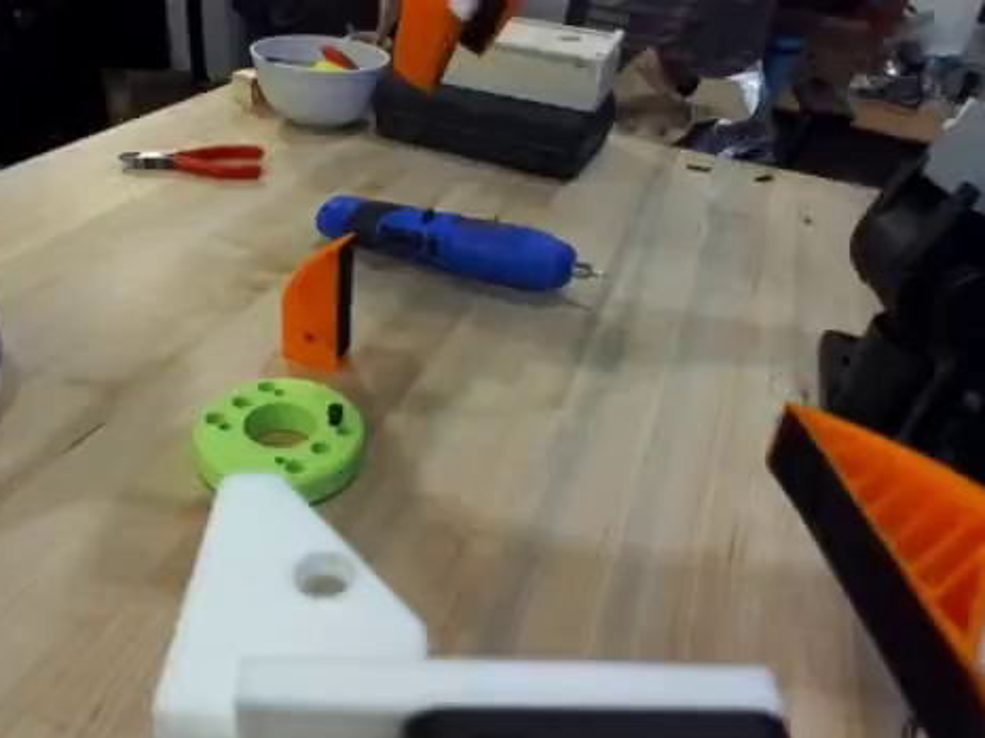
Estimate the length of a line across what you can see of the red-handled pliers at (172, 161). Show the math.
Physical size ≈ 12.5 cm
Opposite edges: (123, 161), (258, 161)
Apparent size = 258 - 123 = 135 px
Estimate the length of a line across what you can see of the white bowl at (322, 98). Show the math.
Physical size ≈ 12.6 cm
Opposite edges: (258, 80), (377, 80)
Apparent size = 377 - 258 = 119 px
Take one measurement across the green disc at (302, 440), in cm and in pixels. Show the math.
Physical size ≈ 8.7 cm
Opposite edges: (196, 424), (361, 449)
Apparent size = sqrt((361 - 196)^2 + (449 - 424)^2) = 167 px
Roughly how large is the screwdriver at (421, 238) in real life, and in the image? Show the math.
Physical size ≈ 22.8 cm
Opposite edges: (318, 219), (596, 271)
Apparent size = sqrt((596 - 318)^2 + (271 - 219)^2) = 283 px
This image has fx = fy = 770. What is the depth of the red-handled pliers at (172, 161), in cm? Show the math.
Depth = focal length * physical size / apparent size = 770 * 12.5 / 135 = 71.3 cm
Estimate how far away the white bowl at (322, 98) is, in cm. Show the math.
Depth = focal length * physical size / apparent size = 770 * 12.6 / 119 = 81.5 cm
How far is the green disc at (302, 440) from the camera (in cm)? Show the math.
Depth = focal length * physical size / apparent size = 770 * 8.7 / 167 = 40.1 cm
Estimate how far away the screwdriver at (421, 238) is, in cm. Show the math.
Depth = focal length * physical size / apparent size = 770 * 22.8 / 283 = 62.0 cm
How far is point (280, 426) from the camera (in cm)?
42.6
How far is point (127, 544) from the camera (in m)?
0.36
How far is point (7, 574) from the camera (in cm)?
34.0
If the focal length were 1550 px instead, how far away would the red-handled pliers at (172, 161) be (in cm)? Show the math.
Depth = focal length * physical size / apparent size = 1550 * 12.5 / 135 = 143.5 cm
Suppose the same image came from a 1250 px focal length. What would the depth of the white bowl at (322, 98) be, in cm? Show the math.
Depth = focal length * physical size / apparent size = 1250 * 12.6 / 119 = 132.4 cm
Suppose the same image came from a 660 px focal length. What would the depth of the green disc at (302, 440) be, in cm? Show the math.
Depth = focal length * physical size / apparent size = 660 * 8.7 / 167 = 34.4 cm
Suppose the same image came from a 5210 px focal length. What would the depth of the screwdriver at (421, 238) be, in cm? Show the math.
Depth = focal length * physical size / apparent size = 5210 * 22.8 / 283 = 419.7 cm
